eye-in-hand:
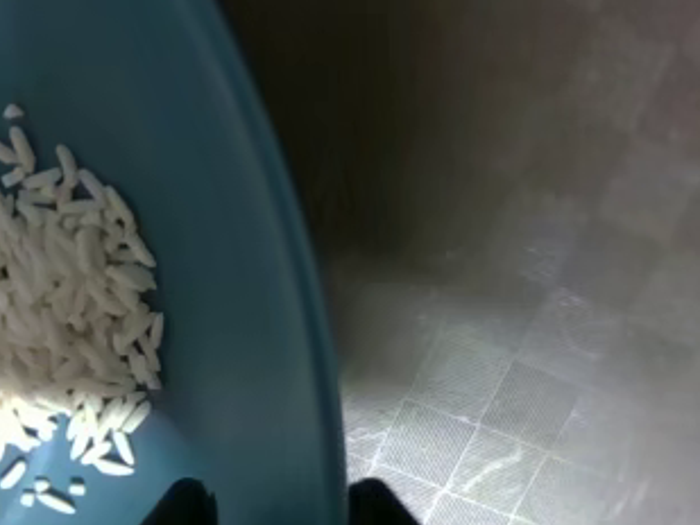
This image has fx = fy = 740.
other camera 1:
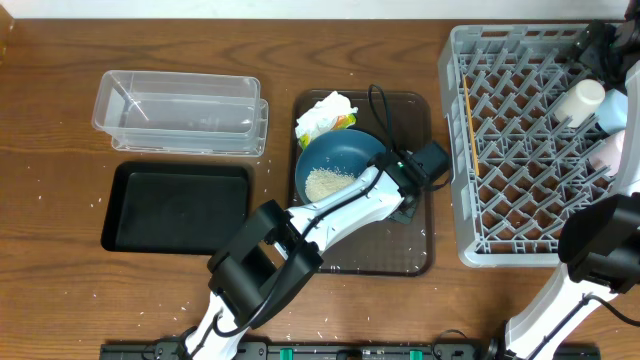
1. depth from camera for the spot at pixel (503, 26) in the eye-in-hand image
approx. 0.105 m
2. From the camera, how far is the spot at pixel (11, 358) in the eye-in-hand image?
approx. 0.105 m
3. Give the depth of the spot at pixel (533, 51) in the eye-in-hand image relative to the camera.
approx. 0.106 m
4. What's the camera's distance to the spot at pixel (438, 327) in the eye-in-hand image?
approx. 0.116 m
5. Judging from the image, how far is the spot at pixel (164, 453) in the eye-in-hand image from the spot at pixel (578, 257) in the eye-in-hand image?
approx. 0.070 m
